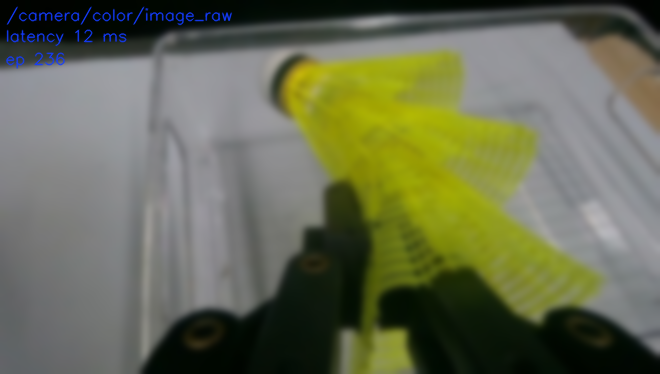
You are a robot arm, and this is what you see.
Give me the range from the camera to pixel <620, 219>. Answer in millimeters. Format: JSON {"estimate_mm": 217}
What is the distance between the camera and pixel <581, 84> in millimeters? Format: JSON {"estimate_mm": 276}
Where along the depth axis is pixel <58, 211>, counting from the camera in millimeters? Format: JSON {"estimate_mm": 181}
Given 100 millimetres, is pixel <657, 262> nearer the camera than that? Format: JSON {"estimate": false}
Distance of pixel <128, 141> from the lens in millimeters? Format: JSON {"estimate_mm": 206}
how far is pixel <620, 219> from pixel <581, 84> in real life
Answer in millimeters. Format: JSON {"estimate_mm": 121}
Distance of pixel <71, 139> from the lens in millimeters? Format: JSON {"estimate_mm": 202}
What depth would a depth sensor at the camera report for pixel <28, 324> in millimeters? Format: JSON {"estimate_mm": 154}
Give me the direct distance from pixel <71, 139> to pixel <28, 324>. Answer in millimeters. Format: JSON {"estimate_mm": 105}
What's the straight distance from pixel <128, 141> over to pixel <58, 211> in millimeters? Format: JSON {"estimate_mm": 53}
